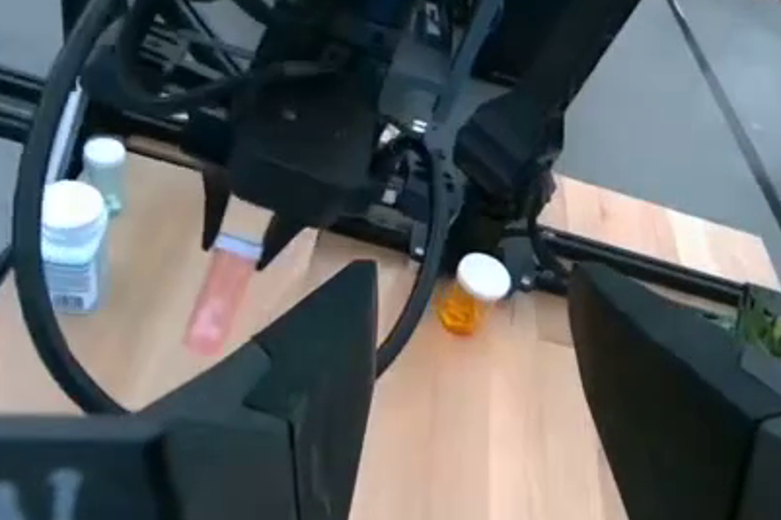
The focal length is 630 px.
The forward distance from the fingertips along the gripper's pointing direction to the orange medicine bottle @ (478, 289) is 36.5 centimeters.
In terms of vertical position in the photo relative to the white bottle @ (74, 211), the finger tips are further down.
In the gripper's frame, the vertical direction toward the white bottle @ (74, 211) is down.
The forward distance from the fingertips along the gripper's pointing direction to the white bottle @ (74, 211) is 25.7 centimeters.
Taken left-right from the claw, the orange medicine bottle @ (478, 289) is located 4.4 centimeters right.
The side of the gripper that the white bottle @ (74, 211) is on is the left.
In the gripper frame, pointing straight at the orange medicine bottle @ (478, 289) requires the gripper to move down.
